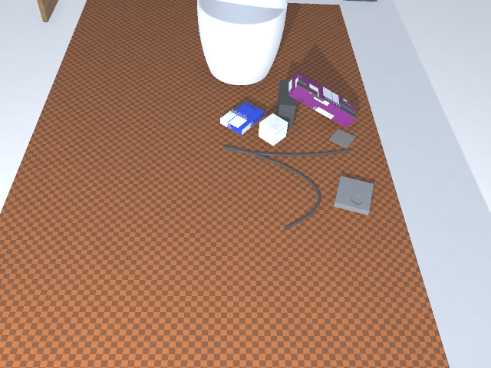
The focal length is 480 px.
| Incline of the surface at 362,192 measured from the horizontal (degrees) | 1° |
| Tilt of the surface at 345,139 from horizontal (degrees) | 0° |
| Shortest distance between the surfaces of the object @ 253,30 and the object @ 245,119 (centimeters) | 7.7 cm |
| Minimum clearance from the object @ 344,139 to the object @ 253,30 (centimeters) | 25.8 cm |
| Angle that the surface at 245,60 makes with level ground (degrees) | 82° |
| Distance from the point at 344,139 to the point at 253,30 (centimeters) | 34.3 cm |
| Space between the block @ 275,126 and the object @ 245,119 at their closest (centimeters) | 3.4 cm |
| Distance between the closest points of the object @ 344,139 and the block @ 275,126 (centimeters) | 10.5 cm |
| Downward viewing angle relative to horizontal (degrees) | 48° |
